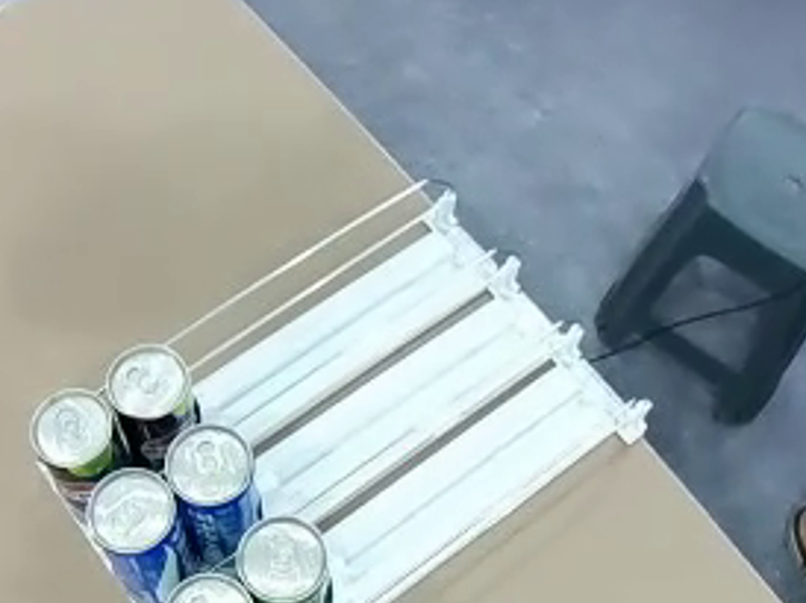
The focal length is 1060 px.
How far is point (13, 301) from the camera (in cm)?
79.7
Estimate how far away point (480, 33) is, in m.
2.09
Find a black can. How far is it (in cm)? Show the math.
Position in the image: (151, 383)
Edges: (119, 420), (193, 392)
Size in pixels = √((193 − 119)² + (420 − 392)²) = 79 px
True size ≈ 4.9 cm
Distance from the camera = focal length × true size / size in pixels = 1060 × 4.9 / 79 = 65.7 cm
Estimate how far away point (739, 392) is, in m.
1.75
